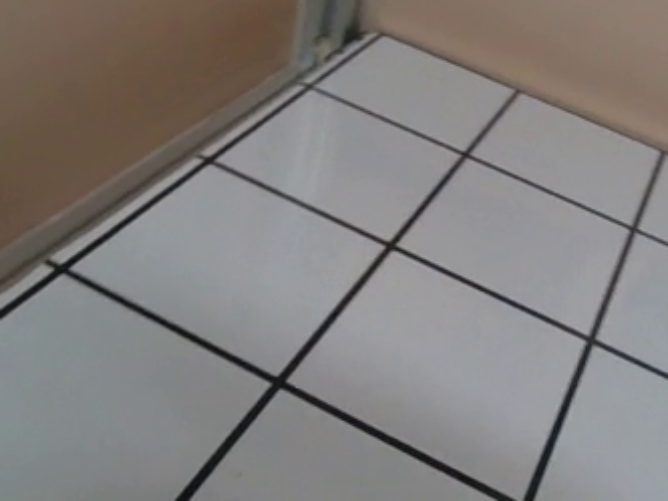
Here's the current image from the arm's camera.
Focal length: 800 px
- the depth at the spot at column 540, row 61?
A) 113.3 centimetres
B) 54.4 centimetres
- B
- Between the spot at column 415, row 35 and the spot at column 371, row 489, which is at greater depth?
A) the spot at column 415, row 35
B) the spot at column 371, row 489
- A
- What's the distance to the spot at column 453, row 343 from the camera position?
A) 17.4 centimetres
B) 32.7 centimetres
- B
- Tell me: the spot at column 178, row 125 or the spot at column 69, row 294, which is nearer the camera?
A) the spot at column 178, row 125
B) the spot at column 69, row 294
- B
